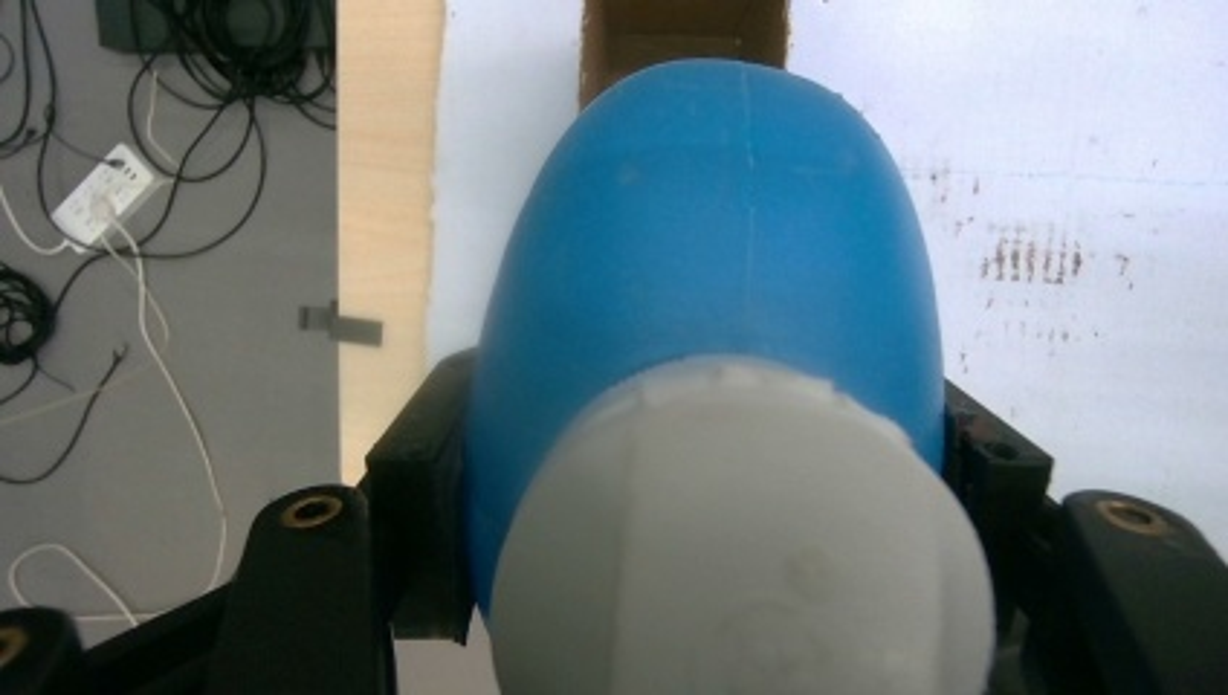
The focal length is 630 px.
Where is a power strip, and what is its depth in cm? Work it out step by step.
Position in the image: (111, 198)
Edge pixels: (85, 179), (124, 218)
Apparent size = √((124 − 85)² + (218 − 179)²) = 55 px
Actual size ≈ 9.9 cm
Depth = focal length × actual size ÷ apparent size = 630 × 9.9 ÷ 55 = 113.4 cm
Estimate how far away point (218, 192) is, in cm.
114.9
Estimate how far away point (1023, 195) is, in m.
0.457
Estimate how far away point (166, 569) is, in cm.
129.1
